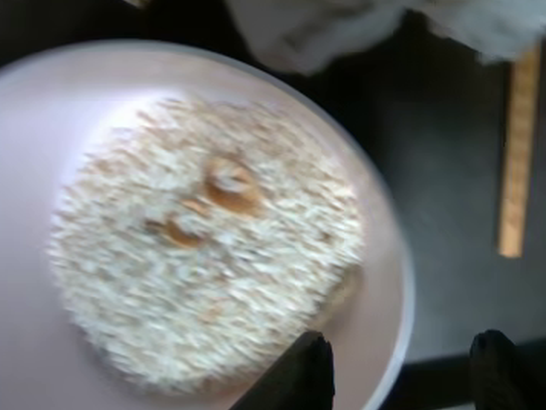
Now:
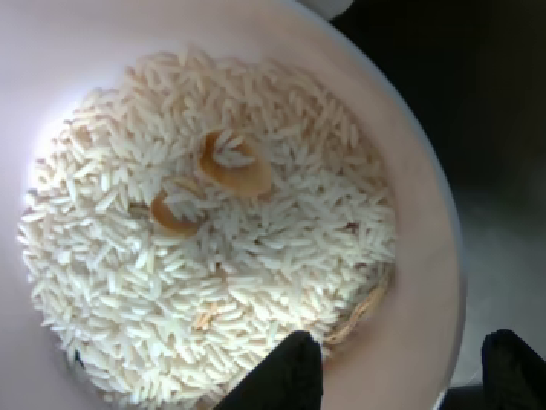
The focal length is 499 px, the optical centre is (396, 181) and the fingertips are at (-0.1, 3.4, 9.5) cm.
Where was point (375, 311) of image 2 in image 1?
[347, 303]
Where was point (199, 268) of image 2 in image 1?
[205, 273]
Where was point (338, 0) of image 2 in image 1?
[314, 61]
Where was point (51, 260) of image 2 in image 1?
[78, 269]
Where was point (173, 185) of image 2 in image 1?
[182, 207]
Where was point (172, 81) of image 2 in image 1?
[177, 122]
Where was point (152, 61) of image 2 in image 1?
[159, 106]
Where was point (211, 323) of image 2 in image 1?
[216, 317]
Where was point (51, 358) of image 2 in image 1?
[80, 349]
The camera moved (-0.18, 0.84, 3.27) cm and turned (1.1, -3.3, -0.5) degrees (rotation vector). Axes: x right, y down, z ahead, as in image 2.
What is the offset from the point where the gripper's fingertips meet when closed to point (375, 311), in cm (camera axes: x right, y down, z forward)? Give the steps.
Same point in image 1: (347, 303)
Lens distortion: small
With the camera's turn undone = (347, 303) rotated by (-1.1, 3.3, 0.5) degrees = (375, 312)
Parallax in y = 312 - 311 = 1 px, too small to triangulate
Estimated depth ≈ 12.6 cm
Right of the camera = (x - centre x) * depth / focal length = (375 - 396) * 12.6 / 499 = -0.5 cm
Down from the camera = (y - centre y) * depth / focal length = (311 - 181) * 12.6 / 499 = 3.3 cm
Offset = (right, down, depth) - fingertips = (-0.5, 3.3, 12.6) - (-0.1, 3.4, 9.5) = (-0.4, -0.1, 3.1) cm
Would the fingertips close on that exact spot? no
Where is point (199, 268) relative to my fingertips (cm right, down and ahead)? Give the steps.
Same point in image 1: (205, 273)
Lens distortion: small
With the camera's turn undone = (205, 273) rotated by (-1.1, 3.3, 0.5) degrees = (236, 279)
Parallax in x = 236 - 199 = 37 px
Pixels from centre = 236 - 396 = -160 px
Depth = (focal length * move right - pixels from centre * move ahead) / parallax = (499 * (-0.18) - (-160) * 3.27) / 37 = (-89.82 - (-523.2)) / 37 = 433.38 / 37 = 11.7 cm
Right of the camera = (x - centre x) * depth / focal length = (199 - 396) * 11.7 / 499 = -4.6 cm
Down from the camera = (y - centre y) * depth / focal length = (268 - 181) * 11.7 / 499 = 2.0 cm
Offset = (right, down, depth) - fingertips = (-4.6, 2.0, 11.7) - (-0.1, 3.4, 9.5) = (-4.5, -1.4, 2.2) cm
Would the fingertips close on that exact spot? no
